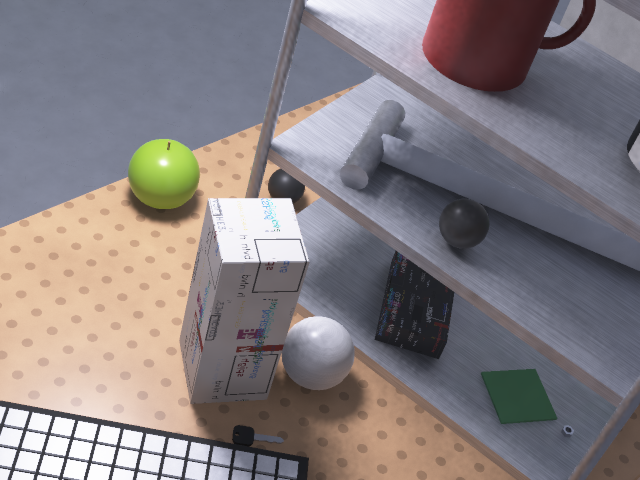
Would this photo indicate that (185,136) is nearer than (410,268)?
No

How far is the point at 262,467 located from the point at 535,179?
37.3 centimetres

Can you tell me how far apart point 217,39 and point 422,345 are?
1.755m

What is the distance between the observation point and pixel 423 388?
1.012m

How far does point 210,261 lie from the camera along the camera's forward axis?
871 mm

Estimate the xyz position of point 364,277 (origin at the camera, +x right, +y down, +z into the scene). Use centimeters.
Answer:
(4.5, 3.8, 109.7)

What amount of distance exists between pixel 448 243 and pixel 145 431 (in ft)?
0.994

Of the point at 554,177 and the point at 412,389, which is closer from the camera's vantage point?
the point at 554,177

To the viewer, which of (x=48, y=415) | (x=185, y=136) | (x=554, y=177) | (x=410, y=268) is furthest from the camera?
(x=185, y=136)

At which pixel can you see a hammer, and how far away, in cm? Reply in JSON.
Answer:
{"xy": [476, 187], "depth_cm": 96.7}

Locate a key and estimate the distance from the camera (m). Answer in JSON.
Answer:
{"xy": [250, 436], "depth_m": 0.944}

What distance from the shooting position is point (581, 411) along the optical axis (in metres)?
1.035

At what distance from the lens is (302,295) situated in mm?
1061

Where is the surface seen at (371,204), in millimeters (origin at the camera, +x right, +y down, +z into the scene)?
(45, -31, 951)

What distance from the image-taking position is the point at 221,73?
8.386 feet

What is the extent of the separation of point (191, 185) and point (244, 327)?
0.244m

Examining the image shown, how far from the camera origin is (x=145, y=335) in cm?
100.0

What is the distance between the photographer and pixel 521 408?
1.017 m

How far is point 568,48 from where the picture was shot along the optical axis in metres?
0.919
